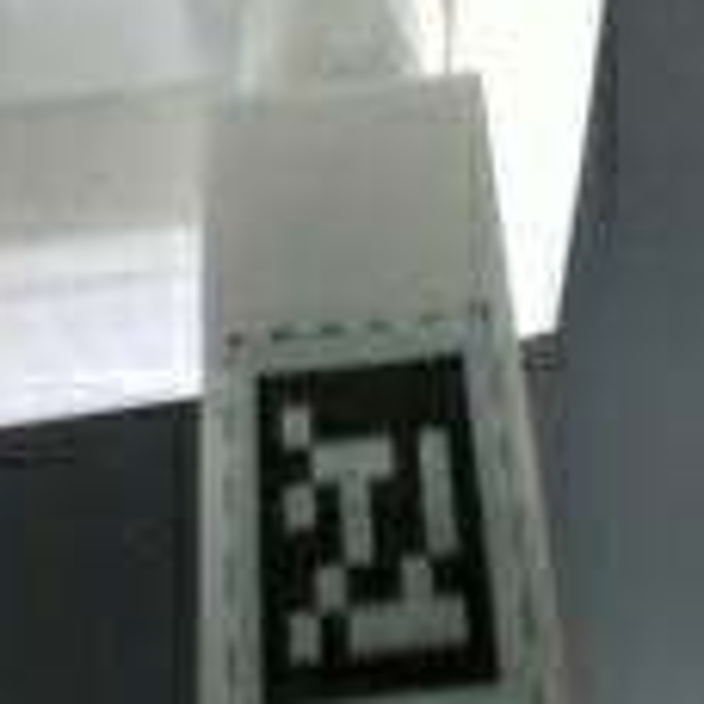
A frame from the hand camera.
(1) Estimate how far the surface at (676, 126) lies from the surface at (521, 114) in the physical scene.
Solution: approx. 6.5 cm
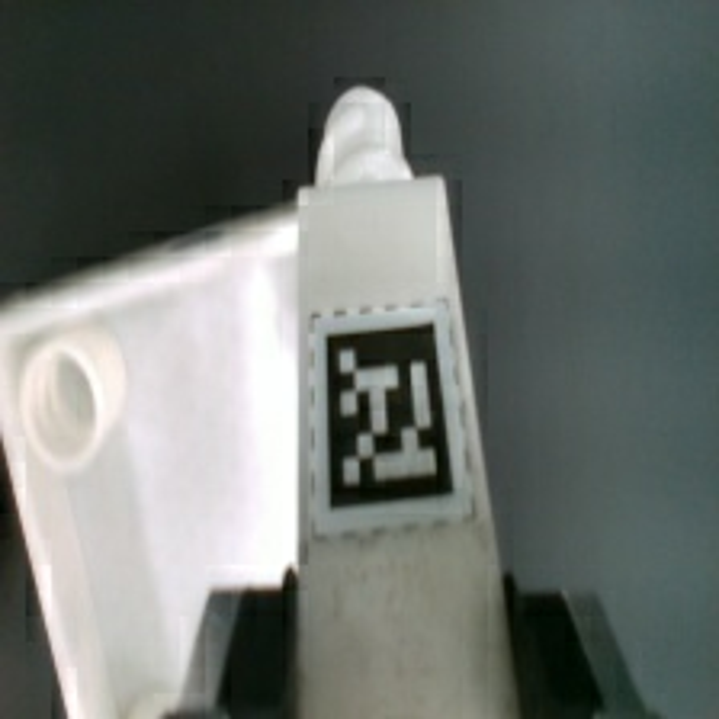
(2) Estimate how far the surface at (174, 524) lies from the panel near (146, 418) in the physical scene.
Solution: approx. 3.2 cm
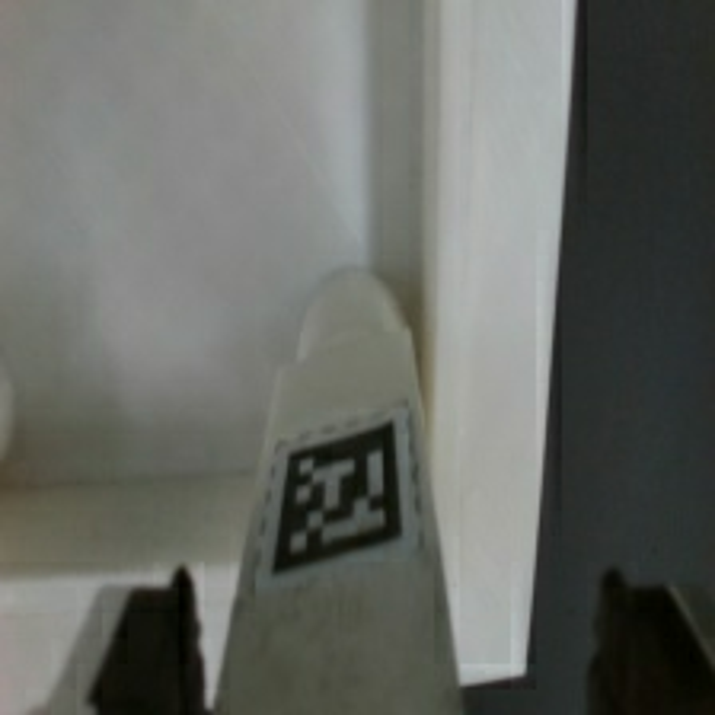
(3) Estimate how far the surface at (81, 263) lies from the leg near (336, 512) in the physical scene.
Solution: approx. 9.2 cm
